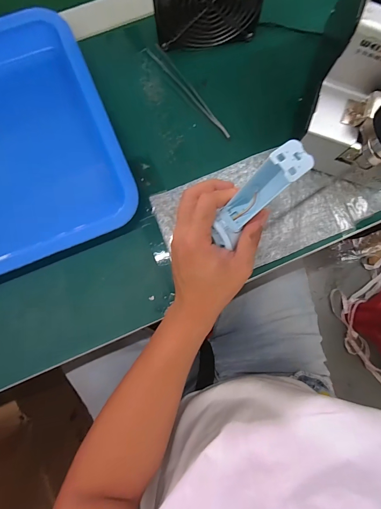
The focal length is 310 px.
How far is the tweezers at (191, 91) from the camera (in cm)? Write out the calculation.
Opposite edges: (146, 47), (230, 137)
Real size across the view ≈ 14.8 cm
Apparent size = √((230 - 146)² + (137 - 47)²) = 123 px
Distance = focal length · real size / apparent size = 310 · 14.8 / 123 = 37.3 cm
